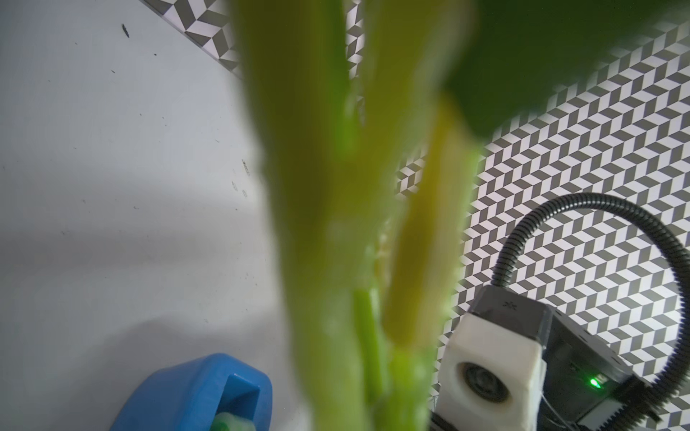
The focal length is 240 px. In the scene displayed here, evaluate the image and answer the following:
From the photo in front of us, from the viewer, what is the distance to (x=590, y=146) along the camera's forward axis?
0.519m

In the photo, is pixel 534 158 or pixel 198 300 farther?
pixel 534 158

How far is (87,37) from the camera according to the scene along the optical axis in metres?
0.203

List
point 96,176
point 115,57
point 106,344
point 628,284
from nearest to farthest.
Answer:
point 106,344, point 96,176, point 115,57, point 628,284

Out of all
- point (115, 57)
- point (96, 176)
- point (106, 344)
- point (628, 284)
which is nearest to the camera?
point (106, 344)

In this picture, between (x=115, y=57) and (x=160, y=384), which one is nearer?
(x=160, y=384)

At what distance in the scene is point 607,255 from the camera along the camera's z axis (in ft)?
1.699

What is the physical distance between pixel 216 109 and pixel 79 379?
0.309 m

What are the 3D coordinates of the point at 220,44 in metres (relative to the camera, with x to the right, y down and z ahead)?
(-0.202, -0.252, 0.371)

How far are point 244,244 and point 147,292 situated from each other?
0.363ft

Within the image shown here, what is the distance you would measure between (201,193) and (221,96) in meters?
0.196

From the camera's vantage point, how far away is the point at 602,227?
51.8 centimetres

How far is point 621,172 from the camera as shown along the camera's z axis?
0.504m

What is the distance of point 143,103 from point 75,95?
5.4 centimetres

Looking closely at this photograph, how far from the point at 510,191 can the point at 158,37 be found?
27.29 inches

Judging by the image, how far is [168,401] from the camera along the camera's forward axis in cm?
12.2

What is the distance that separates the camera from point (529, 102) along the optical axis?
0.062m

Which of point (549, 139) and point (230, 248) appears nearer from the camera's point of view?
point (230, 248)

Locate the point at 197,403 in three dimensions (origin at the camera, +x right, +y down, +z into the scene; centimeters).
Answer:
(-7.7, 8.7, 12.0)

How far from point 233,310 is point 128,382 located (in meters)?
0.085

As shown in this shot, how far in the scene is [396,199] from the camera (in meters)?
0.066

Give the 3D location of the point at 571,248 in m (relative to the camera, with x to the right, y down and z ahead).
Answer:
(0.493, 0.063, 0.540)

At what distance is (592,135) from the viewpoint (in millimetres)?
516
